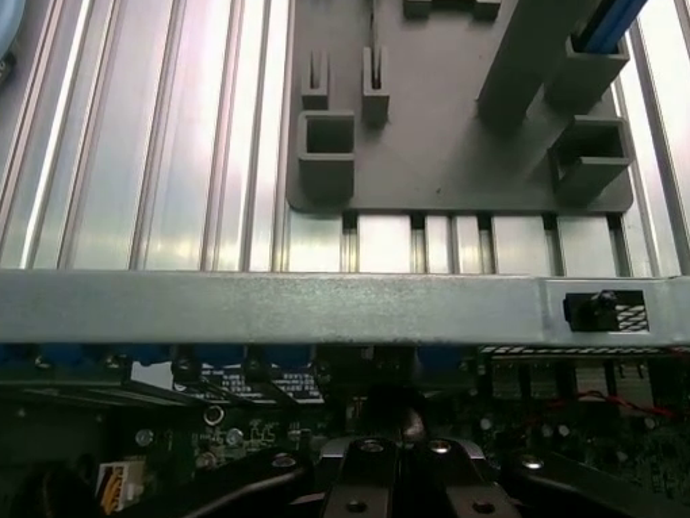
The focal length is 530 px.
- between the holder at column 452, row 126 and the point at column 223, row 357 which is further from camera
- The holder at column 452, row 126.
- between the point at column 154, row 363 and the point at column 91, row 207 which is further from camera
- The point at column 91, row 207.
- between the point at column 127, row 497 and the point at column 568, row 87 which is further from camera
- The point at column 568, row 87.
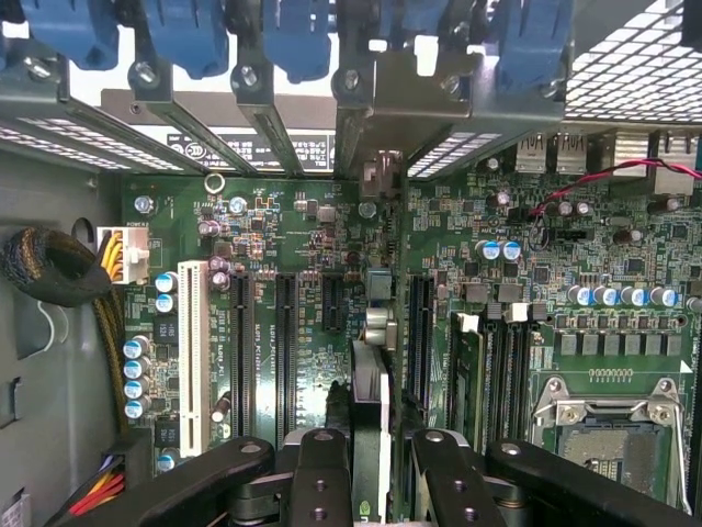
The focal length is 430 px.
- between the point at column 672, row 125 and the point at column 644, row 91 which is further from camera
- The point at column 672, row 125.
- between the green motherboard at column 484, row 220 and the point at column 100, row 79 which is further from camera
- The green motherboard at column 484, row 220.
